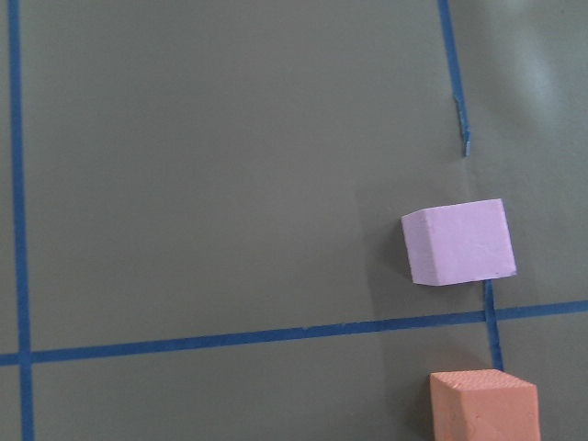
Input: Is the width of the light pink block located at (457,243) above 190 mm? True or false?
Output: false
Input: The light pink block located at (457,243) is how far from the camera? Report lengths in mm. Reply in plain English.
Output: The image puts the light pink block located at (457,243) at a depth of 325 mm.
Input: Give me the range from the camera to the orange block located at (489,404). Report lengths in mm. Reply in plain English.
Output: In camera coordinates, the orange block located at (489,404) has a depth of 310 mm.
